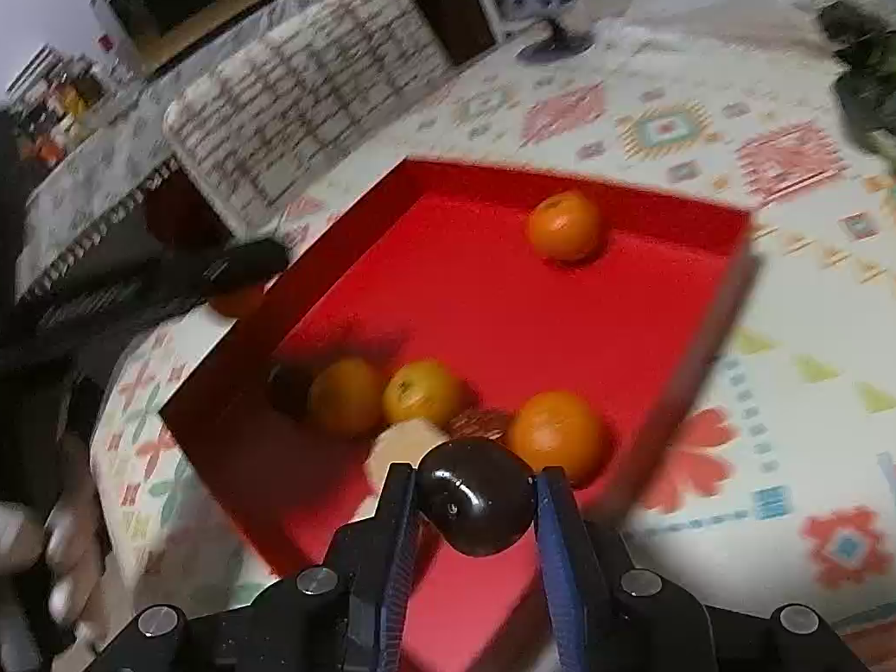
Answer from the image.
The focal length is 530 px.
would the orange @ 562,227 be more than 9 centimeters across
(yes/no) No
Which is farther from the spot the photo was taken from, the orange @ 562,227 or the red tray? Probably the red tray.
